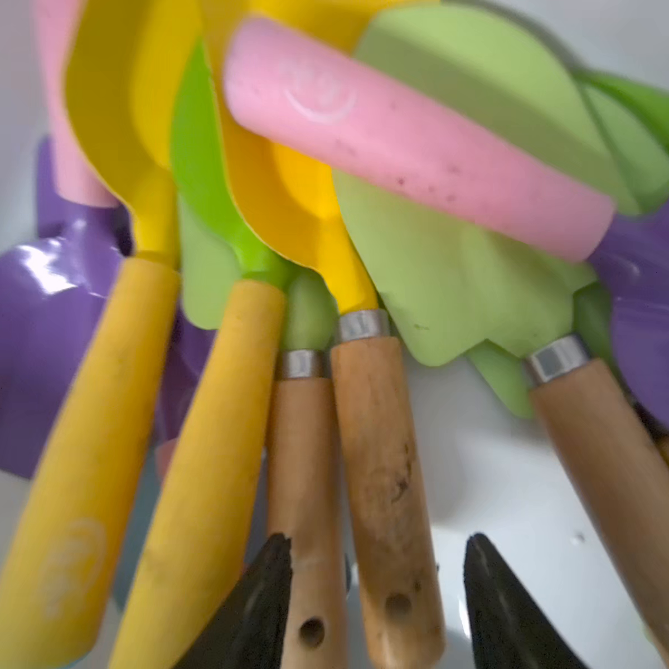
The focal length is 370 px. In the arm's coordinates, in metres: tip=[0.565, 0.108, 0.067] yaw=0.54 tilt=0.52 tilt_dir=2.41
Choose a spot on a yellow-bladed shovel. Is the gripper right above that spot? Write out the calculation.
Yellow-bladed shovel: at (377, 441)
Going straight down, the gripper lands at: (386, 550)
Offset right in the image ~ -0.003 m
Offset up in the image ~ 0.026 m
Image right, in the arm's axes = (cos(yaw), sin(yaw)) = (cos(0.54), sin(0.54)) = (0.858, 0.514)
Image up, in the arm's axes = (-sin(yaw), cos(yaw)) = (-0.514, 0.858)
Move = offset right * image right + offset up * image up = -0.003 * (0.858, 0.514) + 0.026 * (-0.514, 0.858) = (-0.016, 0.021) m
New position = tip + move = (0.565, 0.108) + (-0.016, 0.021) = (0.549, 0.129) m
Length of the move = sqrt((-0.016)**2 + 0.021**2) = 0.026 m
Lined up (within 0.02 m)? 0.026 >= 0.02, so no
